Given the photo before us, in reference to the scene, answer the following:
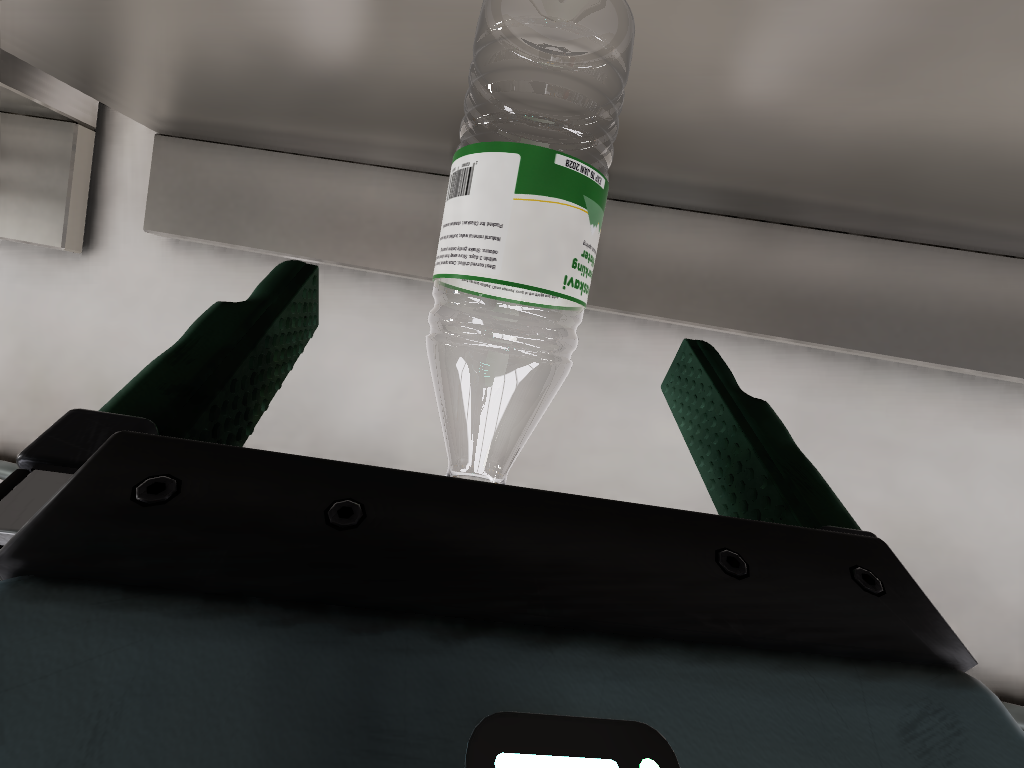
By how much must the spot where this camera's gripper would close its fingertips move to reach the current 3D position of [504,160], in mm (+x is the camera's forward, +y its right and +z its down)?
(21, 0, -62)

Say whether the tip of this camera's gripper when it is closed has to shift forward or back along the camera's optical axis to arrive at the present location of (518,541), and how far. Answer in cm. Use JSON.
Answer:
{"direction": "back", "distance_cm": 9.1}

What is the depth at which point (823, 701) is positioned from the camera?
0.052 meters

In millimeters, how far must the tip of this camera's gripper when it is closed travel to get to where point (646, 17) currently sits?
140

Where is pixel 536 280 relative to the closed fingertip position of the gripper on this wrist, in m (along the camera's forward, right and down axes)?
(0.024, 0.011, -0.021)

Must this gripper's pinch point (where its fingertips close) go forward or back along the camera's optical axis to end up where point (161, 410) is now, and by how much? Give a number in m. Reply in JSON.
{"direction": "back", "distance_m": 0.071}

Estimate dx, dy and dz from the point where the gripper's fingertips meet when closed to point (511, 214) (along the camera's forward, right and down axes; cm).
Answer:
(2.1, 0.2, -4.3)

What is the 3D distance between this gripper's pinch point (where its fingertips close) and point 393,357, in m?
0.323

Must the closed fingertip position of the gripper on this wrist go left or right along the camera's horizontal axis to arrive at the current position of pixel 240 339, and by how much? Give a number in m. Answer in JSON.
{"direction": "left", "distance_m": 0.054}

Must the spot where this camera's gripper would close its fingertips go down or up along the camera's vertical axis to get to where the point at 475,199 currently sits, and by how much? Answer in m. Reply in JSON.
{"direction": "up", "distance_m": 0.050}

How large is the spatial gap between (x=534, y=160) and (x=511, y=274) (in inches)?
1.58

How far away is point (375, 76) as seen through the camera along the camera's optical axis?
0.271m

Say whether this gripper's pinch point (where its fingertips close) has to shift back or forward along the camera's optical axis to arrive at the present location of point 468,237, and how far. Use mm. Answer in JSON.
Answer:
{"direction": "forward", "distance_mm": 26}

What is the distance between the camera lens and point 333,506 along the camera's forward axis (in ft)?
0.191

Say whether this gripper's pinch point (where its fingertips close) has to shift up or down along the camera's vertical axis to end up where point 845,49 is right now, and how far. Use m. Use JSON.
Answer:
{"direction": "up", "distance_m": 0.111}

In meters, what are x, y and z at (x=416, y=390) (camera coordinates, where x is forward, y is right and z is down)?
(0.455, -0.089, 0.006)

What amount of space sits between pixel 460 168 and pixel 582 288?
0.211ft

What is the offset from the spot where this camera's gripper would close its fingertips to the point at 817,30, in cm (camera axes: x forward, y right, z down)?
(2.7, 11.4, -11.3)

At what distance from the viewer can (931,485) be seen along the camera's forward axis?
0.402 meters

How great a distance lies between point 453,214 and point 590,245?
54 mm
